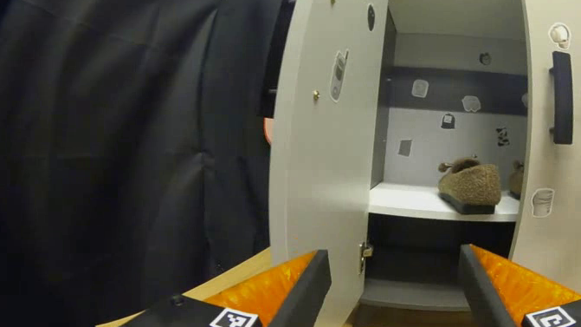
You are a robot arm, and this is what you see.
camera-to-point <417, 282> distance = 0.552 meters
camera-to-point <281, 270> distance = 0.139 meters
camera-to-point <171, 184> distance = 0.976 meters
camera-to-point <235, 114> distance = 1.124 meters
